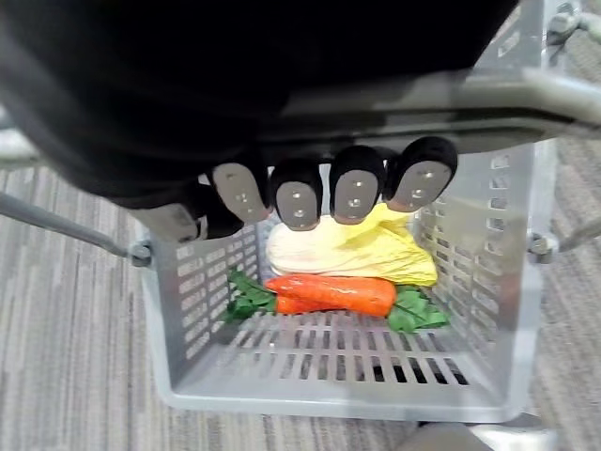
Input: how far is it the spot at pixel column 112, row 294 to the spot at pixel column 62, row 312
(in inches)
Output: about 6.0 in
Input: Of the spot at pixel column 62, row 312 and the spot at pixel column 362, row 156, which has the smaller depth?
Output: the spot at pixel column 362, row 156
Input: For this image, determine the depth of the spot at pixel column 567, row 227. (in inches)
Output: about 20.0 in
